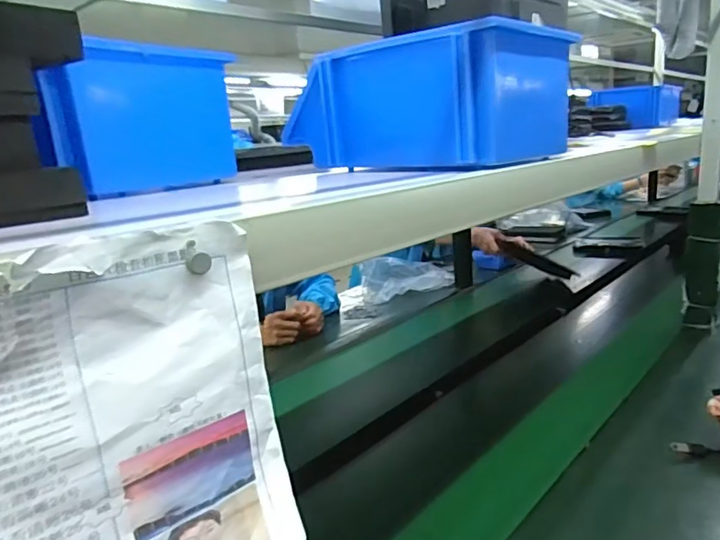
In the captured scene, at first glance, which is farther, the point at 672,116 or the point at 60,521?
the point at 672,116

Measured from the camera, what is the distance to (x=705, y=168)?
3.659ft

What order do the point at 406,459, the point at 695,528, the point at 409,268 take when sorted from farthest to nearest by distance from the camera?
1. the point at 409,268
2. the point at 406,459
3. the point at 695,528

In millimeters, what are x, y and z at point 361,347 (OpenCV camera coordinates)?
(8, 196, 1390)

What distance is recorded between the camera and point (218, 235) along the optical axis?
12.89 inches

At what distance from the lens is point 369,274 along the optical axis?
176.7cm

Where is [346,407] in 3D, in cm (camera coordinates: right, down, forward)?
(-2.6, 31.4, 124.9)

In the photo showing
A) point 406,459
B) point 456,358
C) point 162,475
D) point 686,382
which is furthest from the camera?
point 456,358

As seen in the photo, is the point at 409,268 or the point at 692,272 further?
the point at 409,268

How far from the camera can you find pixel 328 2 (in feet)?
4.17

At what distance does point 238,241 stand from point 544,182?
1.878ft

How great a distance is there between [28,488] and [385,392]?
108.4 cm

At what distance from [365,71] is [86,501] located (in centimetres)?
53.6

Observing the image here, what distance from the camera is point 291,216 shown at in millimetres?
398

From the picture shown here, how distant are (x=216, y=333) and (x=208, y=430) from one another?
56 millimetres

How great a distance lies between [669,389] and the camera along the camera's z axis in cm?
99.8

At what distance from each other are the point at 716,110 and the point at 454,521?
103.6 centimetres

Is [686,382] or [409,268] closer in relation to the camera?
[686,382]

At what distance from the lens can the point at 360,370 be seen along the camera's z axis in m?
1.28

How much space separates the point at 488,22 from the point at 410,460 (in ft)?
2.20

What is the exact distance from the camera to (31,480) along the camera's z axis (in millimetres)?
268

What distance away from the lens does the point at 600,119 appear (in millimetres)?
1644

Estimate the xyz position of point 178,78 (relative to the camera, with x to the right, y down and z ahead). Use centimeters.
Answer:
(-19.3, -20.6, 61.3)
